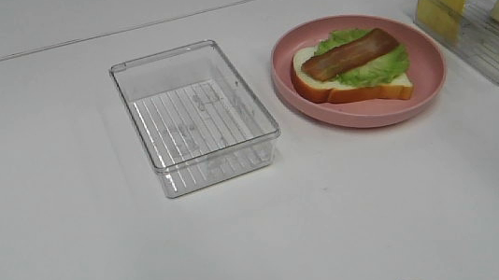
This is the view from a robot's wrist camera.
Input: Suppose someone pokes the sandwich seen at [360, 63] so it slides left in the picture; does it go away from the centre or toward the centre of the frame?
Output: Toward the centre.
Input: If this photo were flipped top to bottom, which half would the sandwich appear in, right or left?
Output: Right.
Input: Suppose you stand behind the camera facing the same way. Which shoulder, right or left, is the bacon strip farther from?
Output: Left.
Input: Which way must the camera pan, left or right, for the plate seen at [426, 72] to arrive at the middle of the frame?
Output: Right.
